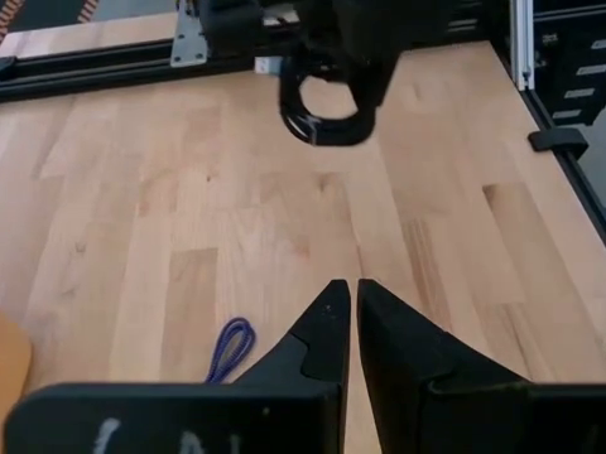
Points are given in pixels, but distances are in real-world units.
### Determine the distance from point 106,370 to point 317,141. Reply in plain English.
Straight-line distance, point 106,370 to point 317,141: 10.7 in.

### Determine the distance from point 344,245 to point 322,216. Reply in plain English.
Straight-line distance, point 344,245 to point 322,216: 1.6 in.

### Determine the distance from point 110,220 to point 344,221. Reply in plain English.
Straight-line distance, point 110,220 to point 344,221: 10.1 in.

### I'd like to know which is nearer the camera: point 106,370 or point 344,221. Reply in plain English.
Measured from the camera, the closer of point 106,370 and point 344,221 is point 106,370.

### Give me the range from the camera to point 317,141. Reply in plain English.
The camera depth at point 317,141 is 10.8 in.

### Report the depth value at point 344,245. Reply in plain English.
The distance from the camera to point 344,245 is 15.9 in.

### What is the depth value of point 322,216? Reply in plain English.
The camera depth at point 322,216 is 16.8 in.

